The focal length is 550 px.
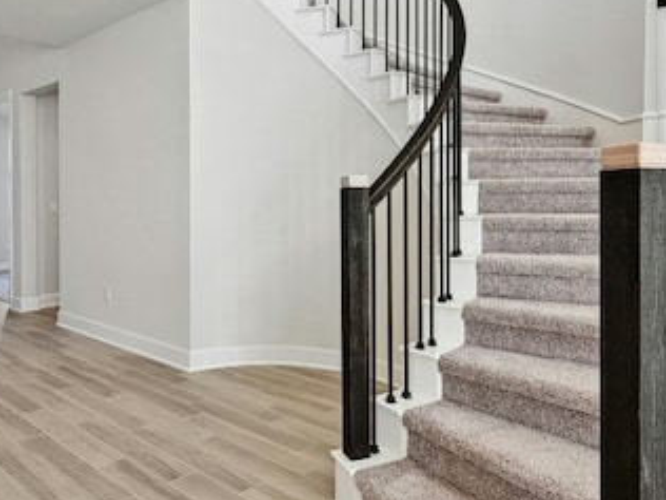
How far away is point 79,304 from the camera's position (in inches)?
181

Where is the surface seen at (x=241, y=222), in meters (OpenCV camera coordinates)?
(-0.65, -0.20, 3.71)

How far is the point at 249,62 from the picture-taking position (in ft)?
11.8

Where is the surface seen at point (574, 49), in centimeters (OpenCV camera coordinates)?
(164, -140, 383)

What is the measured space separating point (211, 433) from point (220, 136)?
6.18ft

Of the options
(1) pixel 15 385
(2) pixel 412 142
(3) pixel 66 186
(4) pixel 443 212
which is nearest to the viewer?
(2) pixel 412 142

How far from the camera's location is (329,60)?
3479 mm

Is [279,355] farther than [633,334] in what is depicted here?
Yes

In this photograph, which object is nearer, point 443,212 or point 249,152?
point 443,212

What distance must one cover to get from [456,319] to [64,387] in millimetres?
2361

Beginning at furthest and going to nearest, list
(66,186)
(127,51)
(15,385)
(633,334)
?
(66,186)
(127,51)
(15,385)
(633,334)

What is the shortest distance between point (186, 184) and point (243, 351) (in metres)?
1.20

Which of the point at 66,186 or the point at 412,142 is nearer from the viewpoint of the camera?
the point at 412,142

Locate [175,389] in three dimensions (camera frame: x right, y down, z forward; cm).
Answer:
(-96, 81, 330)

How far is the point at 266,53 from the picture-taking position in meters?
3.58

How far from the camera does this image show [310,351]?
3751 millimetres

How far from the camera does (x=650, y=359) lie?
3.29ft

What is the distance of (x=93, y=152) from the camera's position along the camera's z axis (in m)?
4.32

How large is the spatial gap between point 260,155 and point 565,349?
2.25 metres

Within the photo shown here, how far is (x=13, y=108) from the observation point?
5263mm

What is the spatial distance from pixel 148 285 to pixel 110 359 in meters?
0.57

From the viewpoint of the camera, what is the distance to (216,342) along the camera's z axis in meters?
3.72

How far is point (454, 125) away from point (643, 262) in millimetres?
1699
